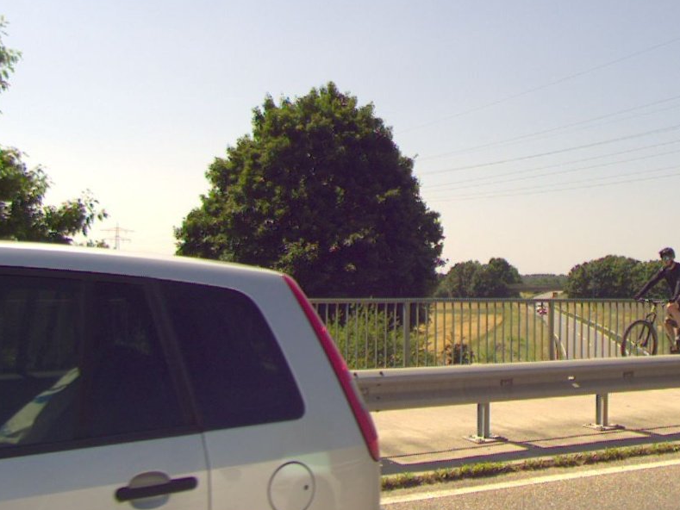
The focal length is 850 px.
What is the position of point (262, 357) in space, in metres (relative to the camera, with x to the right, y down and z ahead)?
(-0.23, 0.30, 2.61)

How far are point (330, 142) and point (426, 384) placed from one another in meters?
37.3

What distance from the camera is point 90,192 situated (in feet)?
52.2

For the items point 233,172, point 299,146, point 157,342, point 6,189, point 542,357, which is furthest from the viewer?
point 233,172

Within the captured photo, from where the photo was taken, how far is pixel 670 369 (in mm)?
7707

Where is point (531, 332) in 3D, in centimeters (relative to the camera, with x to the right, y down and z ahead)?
(69, 27, 299)

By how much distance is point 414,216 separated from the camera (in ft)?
146

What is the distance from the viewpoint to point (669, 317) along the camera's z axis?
497 inches

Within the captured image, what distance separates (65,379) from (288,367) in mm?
1233

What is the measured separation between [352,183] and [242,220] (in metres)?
5.30

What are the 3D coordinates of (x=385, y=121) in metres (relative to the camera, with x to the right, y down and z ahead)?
(2.48, -6.70, 44.32)

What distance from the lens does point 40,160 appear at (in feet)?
53.5

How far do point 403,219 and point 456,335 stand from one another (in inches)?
1574

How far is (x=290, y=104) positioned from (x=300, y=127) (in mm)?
2015

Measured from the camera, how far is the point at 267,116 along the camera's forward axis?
41.3 metres

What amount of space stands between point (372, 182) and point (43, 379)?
3674 cm

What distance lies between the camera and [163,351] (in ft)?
8.86

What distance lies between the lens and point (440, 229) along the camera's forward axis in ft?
180

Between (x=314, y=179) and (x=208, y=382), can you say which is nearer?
(x=208, y=382)

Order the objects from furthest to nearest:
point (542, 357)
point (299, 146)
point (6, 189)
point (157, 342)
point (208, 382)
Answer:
point (299, 146)
point (6, 189)
point (208, 382)
point (542, 357)
point (157, 342)

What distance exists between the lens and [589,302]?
1305 centimetres

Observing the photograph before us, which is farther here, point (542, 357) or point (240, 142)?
point (240, 142)

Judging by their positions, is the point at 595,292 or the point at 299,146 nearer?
the point at 595,292
